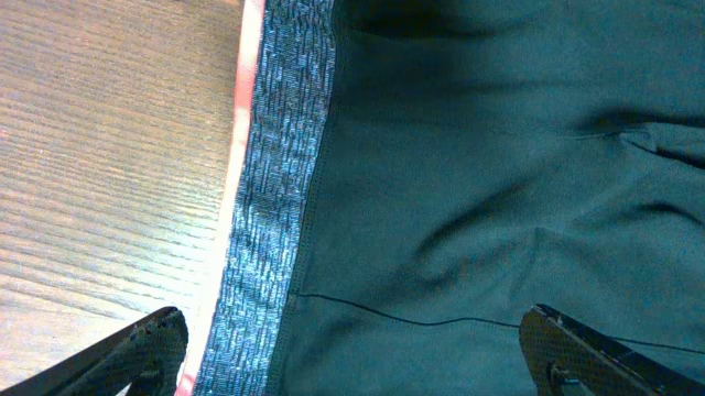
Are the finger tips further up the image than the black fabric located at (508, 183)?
No.

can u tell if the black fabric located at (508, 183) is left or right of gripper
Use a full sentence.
For alignment with the black fabric located at (508, 183), the direction of travel is right.

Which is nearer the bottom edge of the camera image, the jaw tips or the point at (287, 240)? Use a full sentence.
The jaw tips are closer to the bottom edge than the point at (287, 240).

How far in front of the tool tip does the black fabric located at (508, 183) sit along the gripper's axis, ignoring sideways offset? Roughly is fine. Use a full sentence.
Measured along the approach axis, the fingertips are short of the black fabric located at (508, 183) by 130 millimetres.

